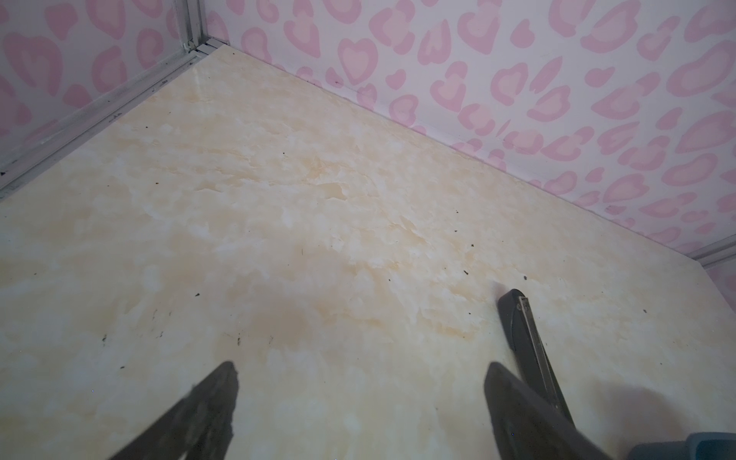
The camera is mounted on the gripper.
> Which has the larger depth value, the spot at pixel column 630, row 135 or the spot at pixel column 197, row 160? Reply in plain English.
The spot at pixel column 630, row 135 is the farther one.
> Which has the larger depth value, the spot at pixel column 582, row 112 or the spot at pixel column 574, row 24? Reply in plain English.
The spot at pixel column 582, row 112 is the farther one.
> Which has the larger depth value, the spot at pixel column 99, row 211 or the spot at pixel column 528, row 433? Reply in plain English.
The spot at pixel column 99, row 211 is the farther one.
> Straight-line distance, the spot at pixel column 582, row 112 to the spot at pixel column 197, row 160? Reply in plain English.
roughly 24.5 in
